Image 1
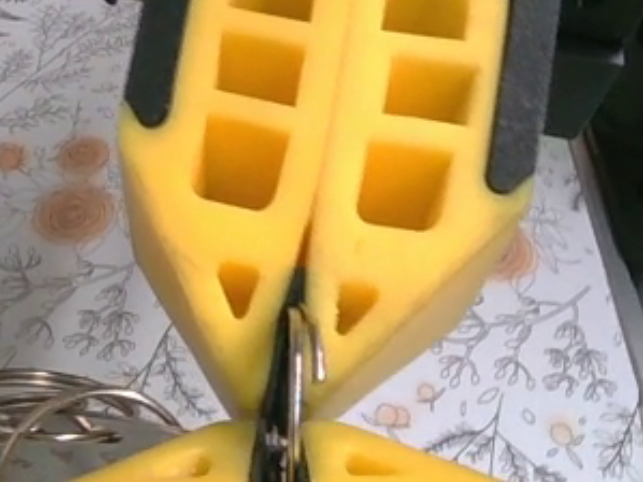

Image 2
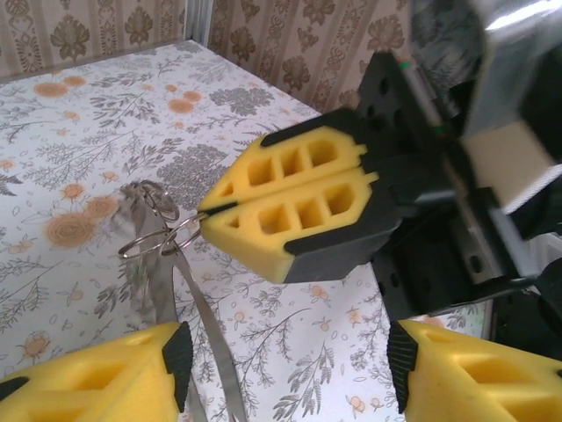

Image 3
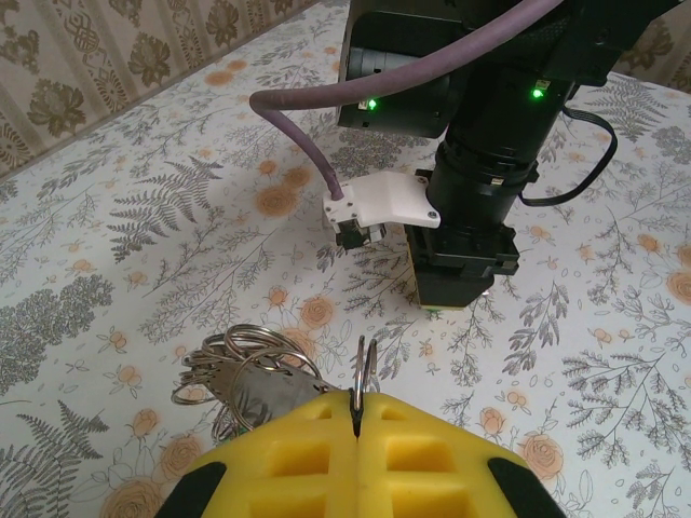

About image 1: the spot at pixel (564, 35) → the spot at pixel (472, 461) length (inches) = 8.8
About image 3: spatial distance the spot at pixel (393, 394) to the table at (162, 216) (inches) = 11.5
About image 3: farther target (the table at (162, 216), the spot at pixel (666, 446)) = table at (162, 216)
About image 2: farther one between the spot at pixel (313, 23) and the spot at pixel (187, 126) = spot at pixel (313, 23)
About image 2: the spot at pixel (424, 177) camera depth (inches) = 4.5
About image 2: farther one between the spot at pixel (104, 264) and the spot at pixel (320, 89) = spot at pixel (320, 89)
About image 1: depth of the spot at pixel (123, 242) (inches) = 15.5
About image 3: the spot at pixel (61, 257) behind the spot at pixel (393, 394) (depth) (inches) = 3.2
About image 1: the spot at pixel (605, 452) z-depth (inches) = 13.6
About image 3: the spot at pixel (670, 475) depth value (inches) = 11.2
